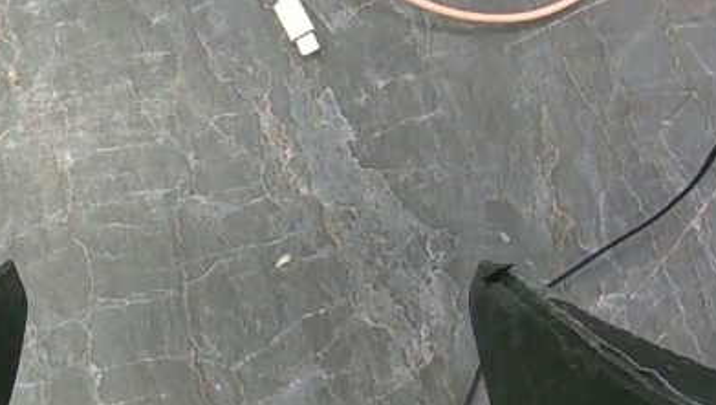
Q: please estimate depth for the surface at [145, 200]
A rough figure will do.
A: The surface at [145, 200] sits about 10 inches away.
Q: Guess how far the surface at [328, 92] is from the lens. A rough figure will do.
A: It's about 11 inches away.
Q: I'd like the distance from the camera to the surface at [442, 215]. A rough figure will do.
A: Looks like 11 inches.
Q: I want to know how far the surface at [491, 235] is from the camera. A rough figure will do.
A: Somewhere near 11 inches.
